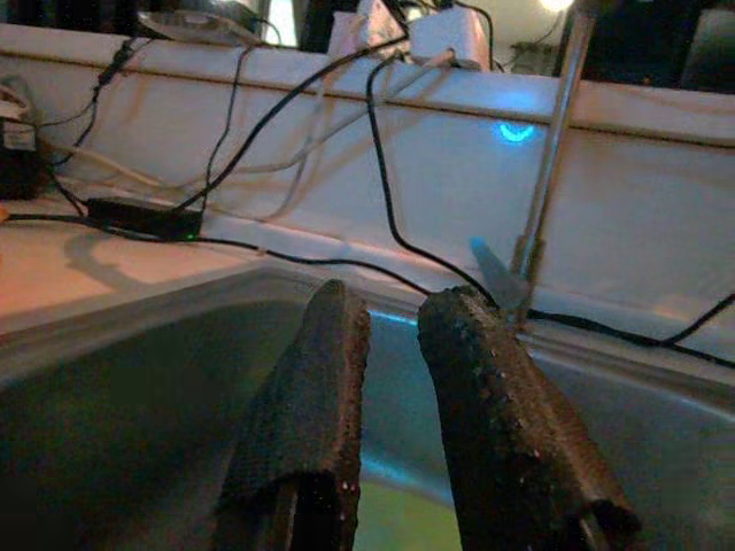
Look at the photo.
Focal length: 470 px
[INFO] camera range to the point at (148,284): 40.4 centimetres.
[INFO] front-most of the point at (628,289), the point at (515,358): The point at (515,358).
[INFO] nearer the camera, the point at (590,303) or the point at (130,119): The point at (590,303).
[INFO] camera depth of the point at (534,206): 42.2 centimetres.
